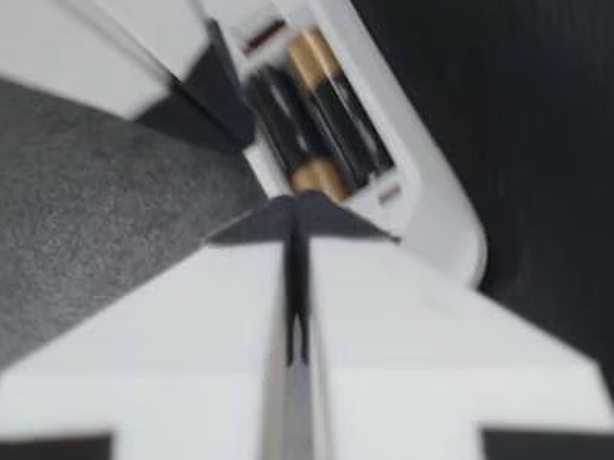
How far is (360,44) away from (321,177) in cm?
3.9

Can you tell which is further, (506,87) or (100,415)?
(506,87)

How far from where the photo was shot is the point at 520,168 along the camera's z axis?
265 mm

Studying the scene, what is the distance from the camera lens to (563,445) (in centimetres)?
6.2

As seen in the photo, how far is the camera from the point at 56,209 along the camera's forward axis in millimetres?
333

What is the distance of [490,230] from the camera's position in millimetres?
266

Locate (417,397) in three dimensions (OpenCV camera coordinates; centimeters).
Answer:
(0.7, 1.1, 6.6)

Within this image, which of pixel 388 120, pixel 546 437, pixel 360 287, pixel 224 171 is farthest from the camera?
pixel 224 171

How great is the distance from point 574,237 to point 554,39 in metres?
0.054

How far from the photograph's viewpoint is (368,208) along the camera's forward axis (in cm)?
25.8

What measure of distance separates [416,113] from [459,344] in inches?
8.35

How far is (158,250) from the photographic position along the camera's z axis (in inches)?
12.30

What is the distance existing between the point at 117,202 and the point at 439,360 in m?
0.263

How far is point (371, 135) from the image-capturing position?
0.260m

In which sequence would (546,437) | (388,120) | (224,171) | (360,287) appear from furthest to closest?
(224,171), (388,120), (360,287), (546,437)

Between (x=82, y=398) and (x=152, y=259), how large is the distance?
0.249 meters

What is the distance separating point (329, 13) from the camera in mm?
269

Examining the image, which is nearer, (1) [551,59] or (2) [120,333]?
(2) [120,333]

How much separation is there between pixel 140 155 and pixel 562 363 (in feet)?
0.866

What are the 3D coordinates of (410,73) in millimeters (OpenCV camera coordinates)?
(29, -45, 283)

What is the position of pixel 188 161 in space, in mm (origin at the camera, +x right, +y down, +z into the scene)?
(-38, -22, 313)

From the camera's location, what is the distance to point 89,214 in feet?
1.071
